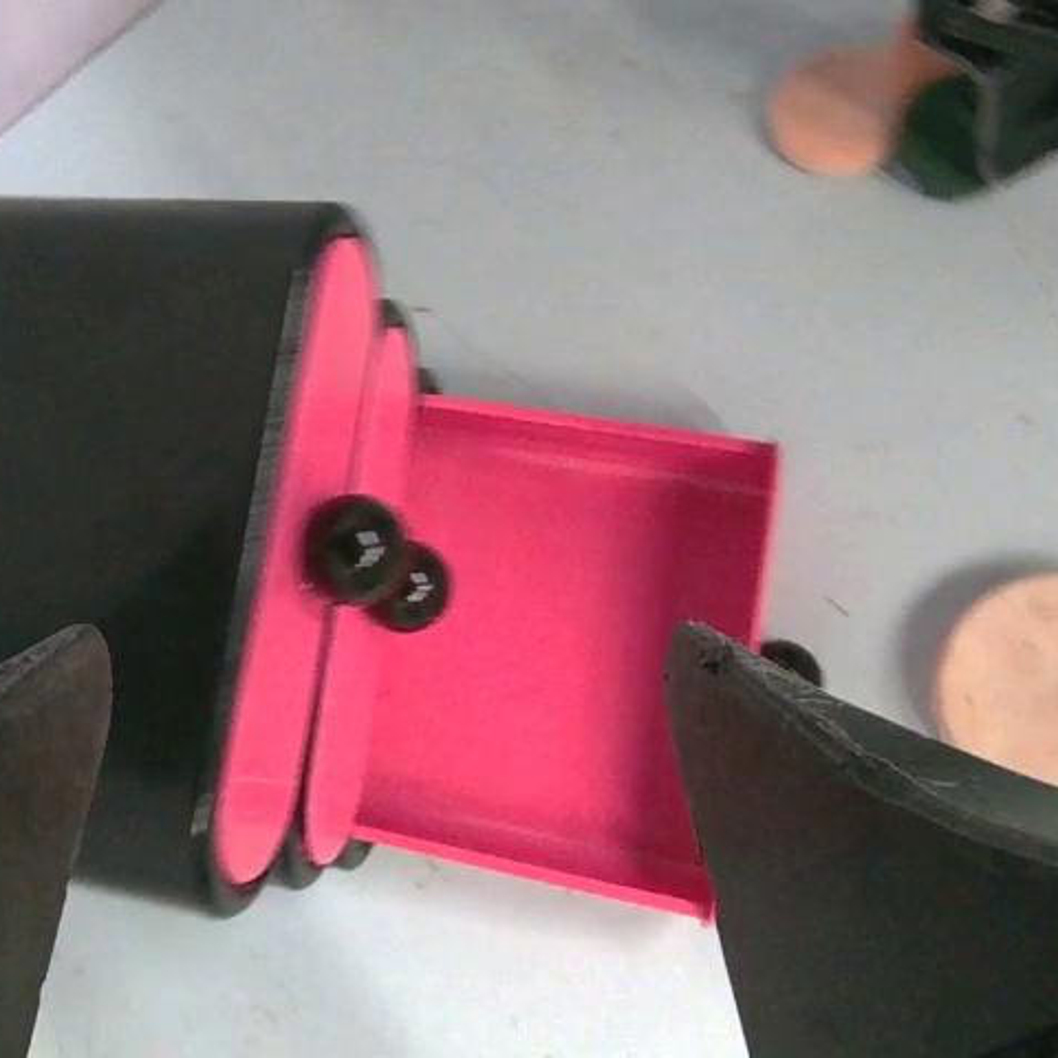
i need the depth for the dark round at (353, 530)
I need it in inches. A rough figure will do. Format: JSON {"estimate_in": 10}
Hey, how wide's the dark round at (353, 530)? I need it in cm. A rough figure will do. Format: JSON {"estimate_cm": 3}
